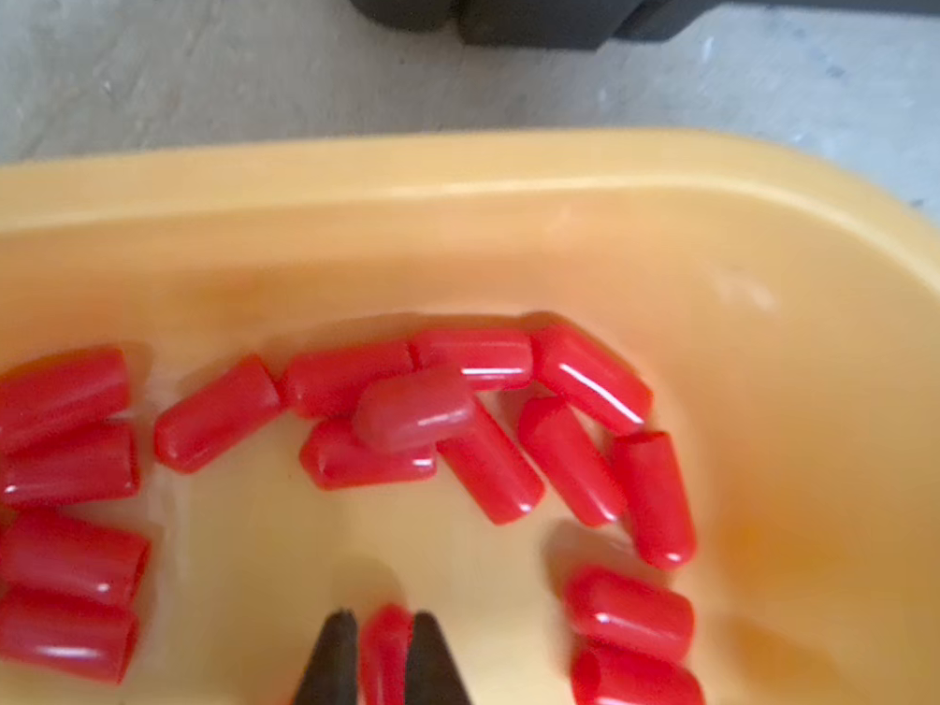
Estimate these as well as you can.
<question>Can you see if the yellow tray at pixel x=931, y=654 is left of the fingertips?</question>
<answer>Nope</answer>
